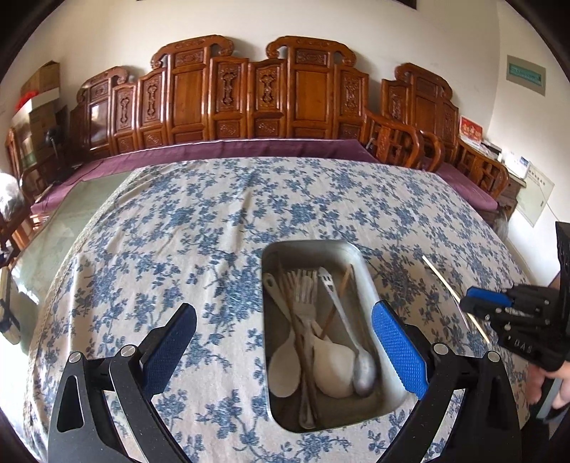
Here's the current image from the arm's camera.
The surface at (292, 190) is at a depth of 46.6 cm.
Relative to the surface at (278, 237), the surface at (359, 174) is further back by 20.6 cm.
Between the surface at (204, 197) and the surface at (251, 298), the lens is nearest to the surface at (251, 298).
Seen from the camera, the surface at (408, 346) lies at a depth of 7.2 cm.
The direct distance between the surface at (251, 298) and the surface at (408, 346) works out to 21.5 cm.
The distance from the camera to the surface at (351, 319) is 24.7 cm.
In the real scene, the surface at (359, 174) and the surface at (292, 190) are separated by 22.0 cm, point to point.
